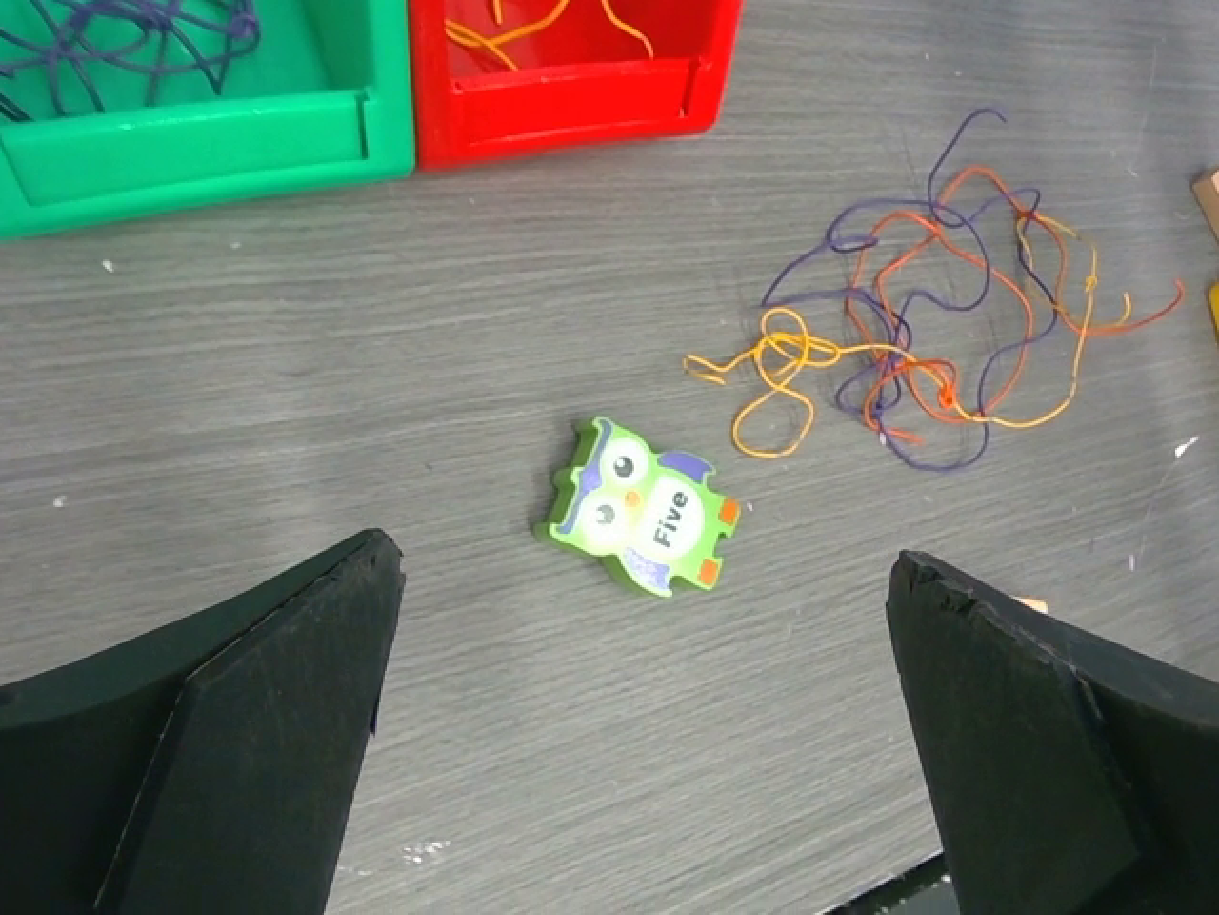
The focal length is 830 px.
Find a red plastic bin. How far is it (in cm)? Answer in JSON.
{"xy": [589, 94], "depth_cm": 28.4}
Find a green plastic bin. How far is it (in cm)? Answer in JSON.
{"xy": [303, 128], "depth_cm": 24.0}
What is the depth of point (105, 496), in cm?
24.4
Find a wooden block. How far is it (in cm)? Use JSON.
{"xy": [1216, 189], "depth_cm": 51.0}
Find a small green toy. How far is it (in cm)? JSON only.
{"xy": [639, 513], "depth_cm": 30.2}
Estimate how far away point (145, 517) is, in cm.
24.8
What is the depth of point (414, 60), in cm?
24.3
